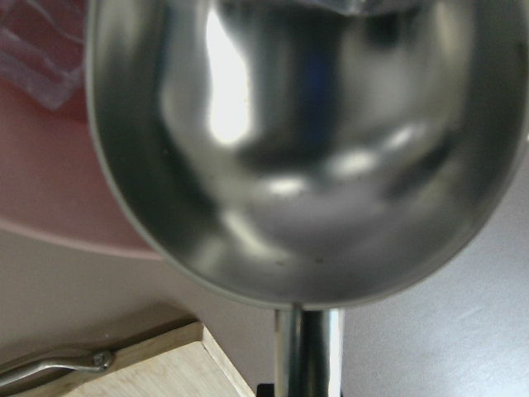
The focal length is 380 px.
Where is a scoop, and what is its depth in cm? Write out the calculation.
Position in the image: (306, 155)
Opposite edges: (118, 198), (498, 198)
Size in the image = 498 - 118 = 380 px
Actual size ≈ 10.4 cm
Depth = focal length × actual size / size in the image = 380 × 10.4 / 380 = 10.4 cm
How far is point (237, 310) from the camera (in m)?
0.243
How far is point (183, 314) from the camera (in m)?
0.238
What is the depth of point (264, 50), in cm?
10.3
